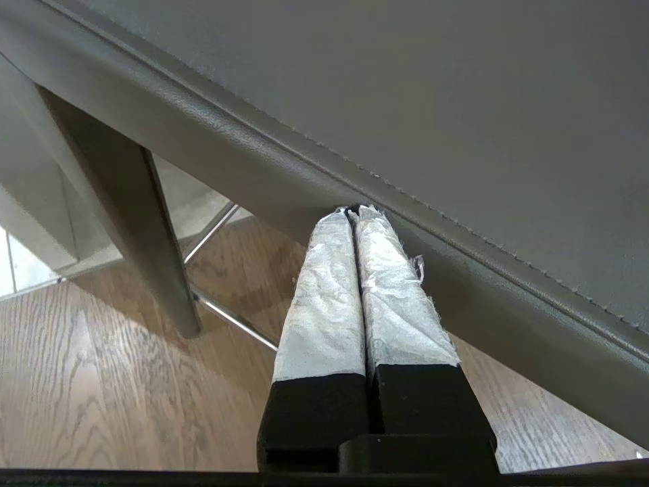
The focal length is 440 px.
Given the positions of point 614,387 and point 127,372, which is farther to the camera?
point 127,372

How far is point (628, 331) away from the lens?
13.4cm

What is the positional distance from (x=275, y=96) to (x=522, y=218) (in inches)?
3.72

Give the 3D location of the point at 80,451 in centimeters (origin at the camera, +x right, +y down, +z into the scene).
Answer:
(-34.3, 29.3, 60.4)

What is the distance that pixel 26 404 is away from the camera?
0.622m

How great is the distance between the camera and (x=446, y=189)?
149 millimetres

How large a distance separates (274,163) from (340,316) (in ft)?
0.228

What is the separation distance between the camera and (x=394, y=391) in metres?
0.080

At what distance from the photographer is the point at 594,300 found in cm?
13.9

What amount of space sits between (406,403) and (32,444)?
72.2cm

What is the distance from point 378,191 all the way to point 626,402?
0.104m

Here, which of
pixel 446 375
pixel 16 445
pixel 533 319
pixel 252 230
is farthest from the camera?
pixel 252 230

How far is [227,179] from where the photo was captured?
16.9 cm

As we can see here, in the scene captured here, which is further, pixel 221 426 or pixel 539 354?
pixel 221 426

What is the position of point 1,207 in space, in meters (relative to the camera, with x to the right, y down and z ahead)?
(-0.400, -0.044, 0.531)

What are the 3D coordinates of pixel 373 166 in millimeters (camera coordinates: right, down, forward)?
(17, -27, 152)

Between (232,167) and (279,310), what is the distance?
1.916 ft

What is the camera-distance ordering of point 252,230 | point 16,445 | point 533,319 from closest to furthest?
point 533,319 → point 16,445 → point 252,230

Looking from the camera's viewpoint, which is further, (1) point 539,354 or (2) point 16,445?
(2) point 16,445

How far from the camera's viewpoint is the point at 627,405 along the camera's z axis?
14.3 cm

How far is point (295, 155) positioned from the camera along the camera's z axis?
147 mm

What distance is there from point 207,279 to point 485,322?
63.3 centimetres

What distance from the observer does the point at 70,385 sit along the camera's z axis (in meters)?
0.640
